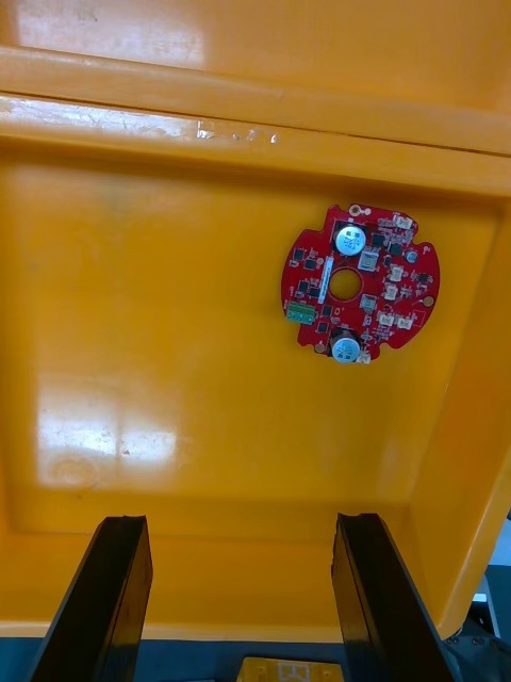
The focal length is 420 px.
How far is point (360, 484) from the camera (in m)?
0.311
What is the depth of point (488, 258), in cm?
25.3
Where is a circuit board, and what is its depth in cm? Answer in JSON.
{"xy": [398, 288], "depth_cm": 24.3}
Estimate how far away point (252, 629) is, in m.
0.270
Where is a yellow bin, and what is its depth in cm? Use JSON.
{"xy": [151, 203], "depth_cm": 23.2}
